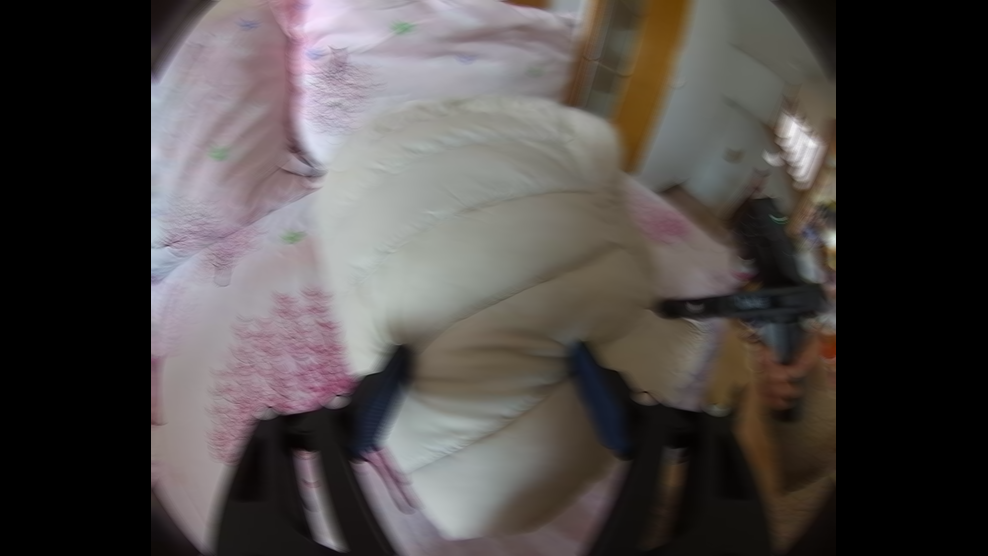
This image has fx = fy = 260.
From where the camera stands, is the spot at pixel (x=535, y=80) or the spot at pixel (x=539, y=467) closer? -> the spot at pixel (x=539, y=467)
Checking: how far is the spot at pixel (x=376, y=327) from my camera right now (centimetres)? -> ~11.3 centimeters
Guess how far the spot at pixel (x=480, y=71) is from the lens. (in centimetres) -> ~33.5 centimeters
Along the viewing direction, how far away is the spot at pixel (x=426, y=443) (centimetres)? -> ~9.2 centimeters
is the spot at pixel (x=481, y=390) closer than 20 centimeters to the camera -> yes
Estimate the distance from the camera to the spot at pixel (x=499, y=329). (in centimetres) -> ~9.9 centimeters
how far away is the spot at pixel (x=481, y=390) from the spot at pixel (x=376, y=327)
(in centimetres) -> ~5.7 centimeters
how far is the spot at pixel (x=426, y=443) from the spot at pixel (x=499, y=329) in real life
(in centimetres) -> ~5.8 centimeters
